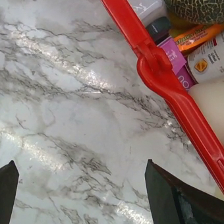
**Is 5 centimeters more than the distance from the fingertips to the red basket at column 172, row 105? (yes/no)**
no

